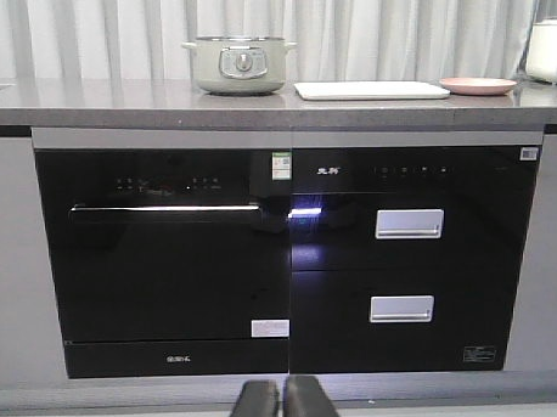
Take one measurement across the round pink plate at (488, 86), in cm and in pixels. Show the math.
Real size ≈ 17.9 cm
Edges: (443, 86), (515, 86)
Apparent size = 515 - 443 = 72 px
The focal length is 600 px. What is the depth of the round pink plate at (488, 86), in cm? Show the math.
Depth = focal length · real size / apparent size = 600 · 17.9 / 72 = 149.2 cm
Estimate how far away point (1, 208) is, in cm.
141.5
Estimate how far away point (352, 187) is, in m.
1.45
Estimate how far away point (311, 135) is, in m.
1.40
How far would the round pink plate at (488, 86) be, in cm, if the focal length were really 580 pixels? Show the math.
Depth = focal length · real size / apparent size = 580 · 17.9 / 72 = 144.2 cm
